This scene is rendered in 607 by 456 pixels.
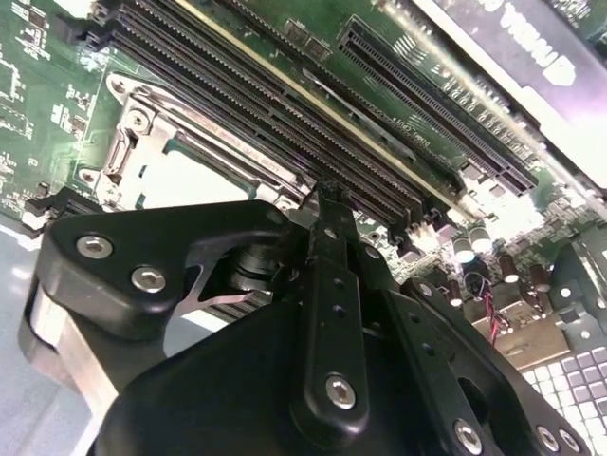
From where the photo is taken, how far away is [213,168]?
15.8 cm

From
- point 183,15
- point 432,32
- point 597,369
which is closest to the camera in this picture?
point 432,32

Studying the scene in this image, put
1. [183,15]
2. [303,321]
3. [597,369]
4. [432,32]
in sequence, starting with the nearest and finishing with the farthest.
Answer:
[432,32], [303,321], [183,15], [597,369]

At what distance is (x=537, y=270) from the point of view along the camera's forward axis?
0.174m

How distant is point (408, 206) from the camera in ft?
0.525

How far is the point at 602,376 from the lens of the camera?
0.146 m

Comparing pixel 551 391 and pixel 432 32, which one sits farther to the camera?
pixel 551 391

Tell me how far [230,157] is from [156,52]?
46 millimetres

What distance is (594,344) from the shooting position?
0.502 ft

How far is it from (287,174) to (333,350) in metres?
0.101

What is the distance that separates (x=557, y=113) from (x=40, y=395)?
0.729ft

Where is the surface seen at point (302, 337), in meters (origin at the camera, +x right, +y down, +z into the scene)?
(0.000, 0.022, 0.074)

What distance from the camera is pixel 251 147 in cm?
15.4

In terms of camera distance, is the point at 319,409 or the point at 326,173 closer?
the point at 319,409

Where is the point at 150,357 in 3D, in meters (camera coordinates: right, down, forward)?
(-0.028, 0.024, 0.068)

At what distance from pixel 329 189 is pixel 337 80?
4.0cm

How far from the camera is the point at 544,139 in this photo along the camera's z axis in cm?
6.7

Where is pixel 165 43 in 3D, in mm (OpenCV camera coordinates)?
(-47, -63, 129)

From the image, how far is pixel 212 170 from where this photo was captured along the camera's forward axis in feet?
0.516

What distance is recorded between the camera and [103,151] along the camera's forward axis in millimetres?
168

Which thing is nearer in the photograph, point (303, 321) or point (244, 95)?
point (303, 321)

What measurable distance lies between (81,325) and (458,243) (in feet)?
0.501

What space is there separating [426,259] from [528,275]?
48 mm
